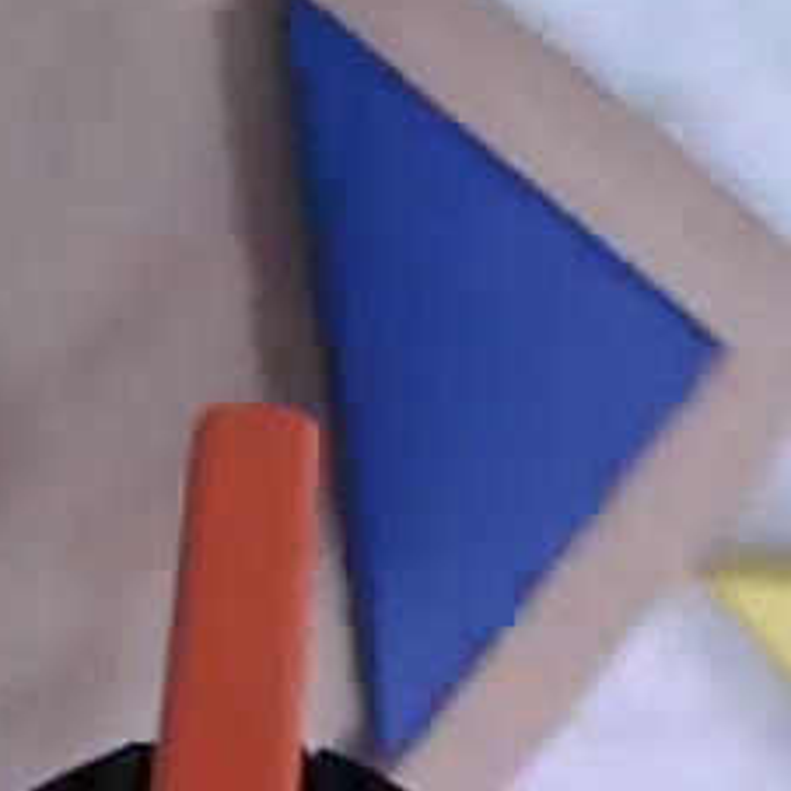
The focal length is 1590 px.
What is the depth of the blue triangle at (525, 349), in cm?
14.8
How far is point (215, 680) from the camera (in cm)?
11.1
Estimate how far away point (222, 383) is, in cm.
15.1
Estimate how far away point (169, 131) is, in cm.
14.6
